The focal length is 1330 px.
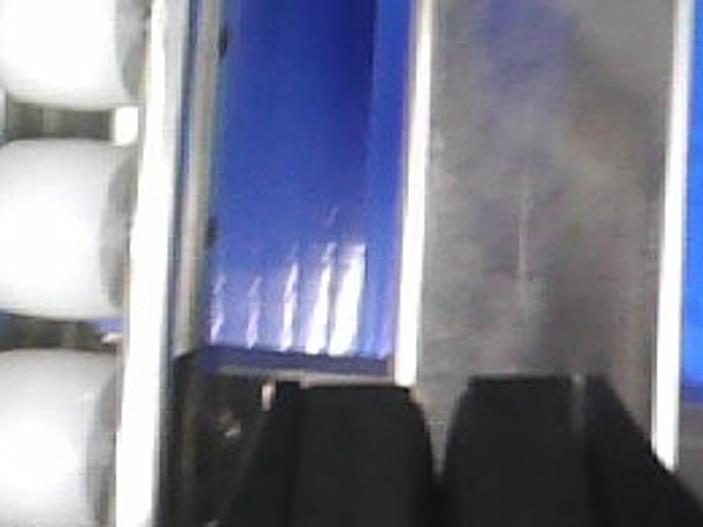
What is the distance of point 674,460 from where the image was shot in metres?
0.216

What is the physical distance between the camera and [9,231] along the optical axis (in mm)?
215

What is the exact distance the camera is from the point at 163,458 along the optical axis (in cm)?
22.5

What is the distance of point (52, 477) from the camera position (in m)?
0.225

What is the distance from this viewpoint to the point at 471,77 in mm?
204

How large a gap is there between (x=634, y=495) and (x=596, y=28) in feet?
0.384

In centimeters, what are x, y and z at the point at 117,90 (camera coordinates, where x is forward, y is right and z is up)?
(21.8, -3.8, 2.8)

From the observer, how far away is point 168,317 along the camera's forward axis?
222 mm

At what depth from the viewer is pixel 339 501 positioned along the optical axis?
0.099m

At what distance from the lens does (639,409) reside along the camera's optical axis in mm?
204

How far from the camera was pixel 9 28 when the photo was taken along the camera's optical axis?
219mm

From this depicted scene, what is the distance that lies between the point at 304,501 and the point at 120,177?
12.6cm

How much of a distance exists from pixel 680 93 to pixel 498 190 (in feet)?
0.104

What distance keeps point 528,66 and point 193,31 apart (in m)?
0.056

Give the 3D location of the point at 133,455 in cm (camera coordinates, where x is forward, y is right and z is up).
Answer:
(22.4, -3.5, -3.1)

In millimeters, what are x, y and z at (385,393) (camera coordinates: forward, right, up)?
(116, 3, -11)
